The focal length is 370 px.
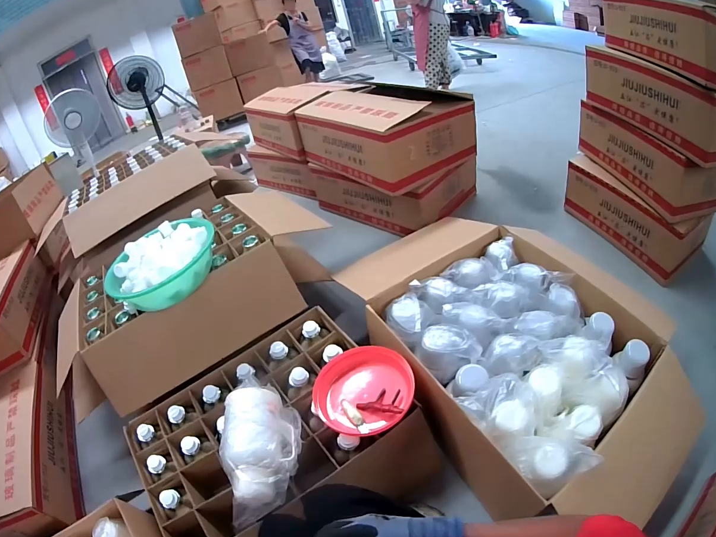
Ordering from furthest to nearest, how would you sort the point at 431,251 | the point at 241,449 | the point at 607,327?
1. the point at 431,251
2. the point at 607,327
3. the point at 241,449

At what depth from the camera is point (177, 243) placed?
3.235 feet

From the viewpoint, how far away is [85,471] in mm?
908

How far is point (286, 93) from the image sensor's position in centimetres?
205.7

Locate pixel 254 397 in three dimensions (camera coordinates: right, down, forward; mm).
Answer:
(-221, 282, 736)

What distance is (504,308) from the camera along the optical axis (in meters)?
0.925

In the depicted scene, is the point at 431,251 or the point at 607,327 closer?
the point at 607,327

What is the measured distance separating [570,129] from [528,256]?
218.7cm

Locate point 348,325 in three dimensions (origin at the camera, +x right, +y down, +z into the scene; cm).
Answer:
(-3.0, 19.2, 123.2)

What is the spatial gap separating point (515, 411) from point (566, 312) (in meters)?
0.367

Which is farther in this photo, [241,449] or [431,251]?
[431,251]

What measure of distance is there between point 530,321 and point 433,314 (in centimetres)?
26.2

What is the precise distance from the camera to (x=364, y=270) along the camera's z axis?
114.0 cm

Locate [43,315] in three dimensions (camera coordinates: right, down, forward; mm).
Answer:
(-1518, 215, 1277)

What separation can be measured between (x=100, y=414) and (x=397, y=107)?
5.313 ft

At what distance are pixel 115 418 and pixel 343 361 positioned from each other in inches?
34.59

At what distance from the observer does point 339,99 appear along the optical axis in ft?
5.296

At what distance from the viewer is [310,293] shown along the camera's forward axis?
1507mm

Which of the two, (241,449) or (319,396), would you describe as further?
(319,396)

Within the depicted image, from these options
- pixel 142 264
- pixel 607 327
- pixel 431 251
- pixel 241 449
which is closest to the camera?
pixel 241 449

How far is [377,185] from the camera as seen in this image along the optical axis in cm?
146.6

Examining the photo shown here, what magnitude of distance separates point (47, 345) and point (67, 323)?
0.442 meters

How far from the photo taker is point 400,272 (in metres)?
1.041
